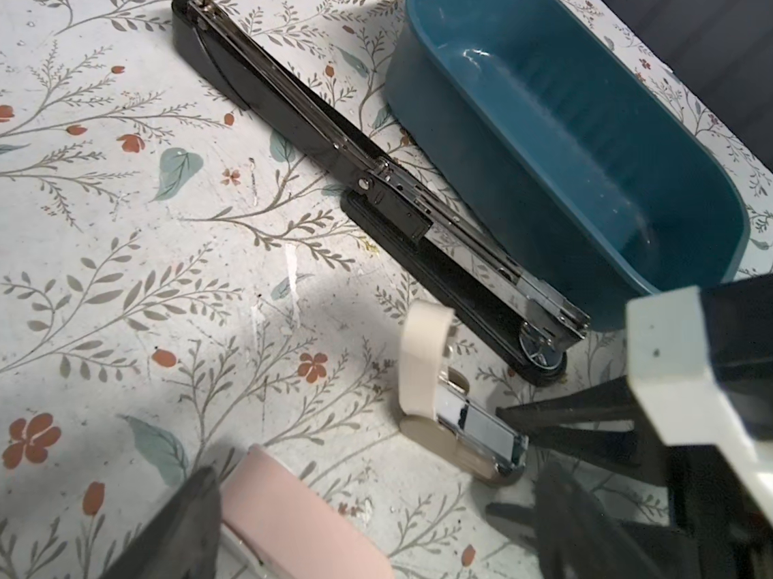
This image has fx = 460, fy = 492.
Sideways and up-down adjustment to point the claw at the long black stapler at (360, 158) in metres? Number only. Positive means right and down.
-0.006, -0.007
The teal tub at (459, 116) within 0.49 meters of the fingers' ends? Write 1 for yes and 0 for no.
1
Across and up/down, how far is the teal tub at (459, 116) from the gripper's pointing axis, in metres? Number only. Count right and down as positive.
0.050, -0.023
